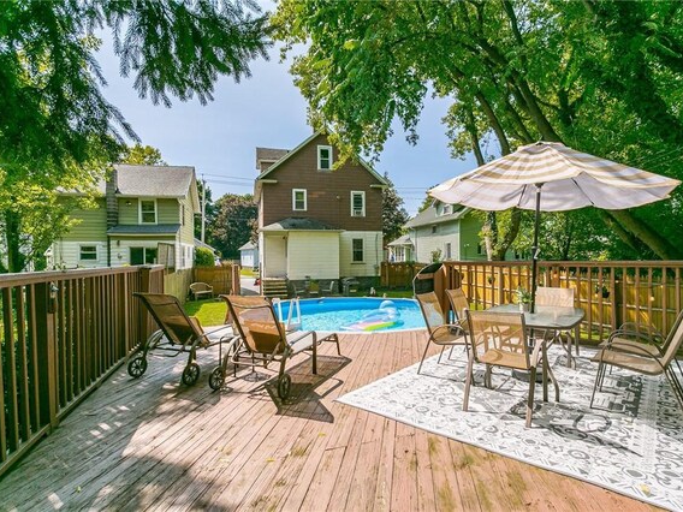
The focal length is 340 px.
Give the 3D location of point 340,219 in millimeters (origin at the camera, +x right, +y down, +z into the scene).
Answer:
(1, -2041, 18912)

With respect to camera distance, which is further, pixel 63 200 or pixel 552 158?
pixel 63 200

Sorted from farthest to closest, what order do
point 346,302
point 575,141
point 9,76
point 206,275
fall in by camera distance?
point 206,275, point 346,302, point 575,141, point 9,76

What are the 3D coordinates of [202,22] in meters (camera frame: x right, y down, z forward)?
(-1.08, -1.84, 2.72)

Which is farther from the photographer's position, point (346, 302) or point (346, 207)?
point (346, 207)

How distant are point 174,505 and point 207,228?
5427 centimetres

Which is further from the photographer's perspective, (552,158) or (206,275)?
(206,275)

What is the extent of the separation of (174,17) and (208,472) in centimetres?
338

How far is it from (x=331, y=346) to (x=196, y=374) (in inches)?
89.9

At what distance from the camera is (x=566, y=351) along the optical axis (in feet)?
15.1

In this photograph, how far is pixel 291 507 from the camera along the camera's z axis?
6.83ft

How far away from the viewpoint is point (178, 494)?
7.34 feet

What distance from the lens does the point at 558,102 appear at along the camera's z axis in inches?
419

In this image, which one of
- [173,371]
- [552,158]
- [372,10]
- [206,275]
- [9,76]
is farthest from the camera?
[206,275]

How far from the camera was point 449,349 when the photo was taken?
219 inches

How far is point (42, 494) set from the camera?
2286 mm

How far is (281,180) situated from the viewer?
1833 cm

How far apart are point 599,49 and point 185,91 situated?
7798 mm

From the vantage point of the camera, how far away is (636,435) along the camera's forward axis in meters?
2.76

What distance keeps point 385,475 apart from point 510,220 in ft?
41.4

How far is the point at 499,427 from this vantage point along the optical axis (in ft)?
9.72

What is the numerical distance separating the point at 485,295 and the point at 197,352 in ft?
20.8

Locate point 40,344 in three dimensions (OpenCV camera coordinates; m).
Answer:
(-2.57, 0.76, 3.04)
